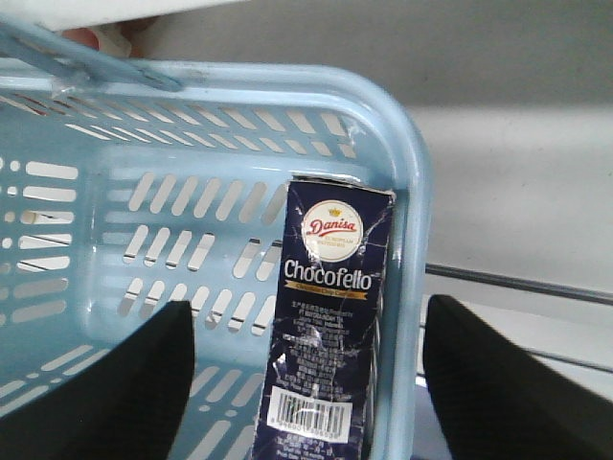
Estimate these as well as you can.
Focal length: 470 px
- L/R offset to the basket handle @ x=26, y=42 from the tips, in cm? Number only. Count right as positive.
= -10.7
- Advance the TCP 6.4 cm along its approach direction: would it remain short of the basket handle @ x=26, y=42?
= Yes
